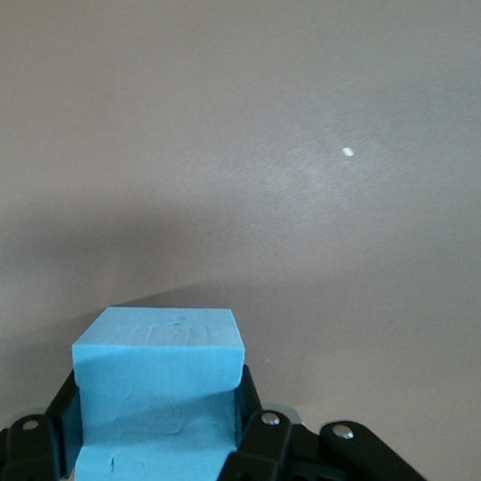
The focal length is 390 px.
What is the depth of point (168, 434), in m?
0.134
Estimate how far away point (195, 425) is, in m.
0.134
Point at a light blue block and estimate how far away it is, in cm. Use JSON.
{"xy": [157, 371], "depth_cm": 13.3}
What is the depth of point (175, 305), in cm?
19.1
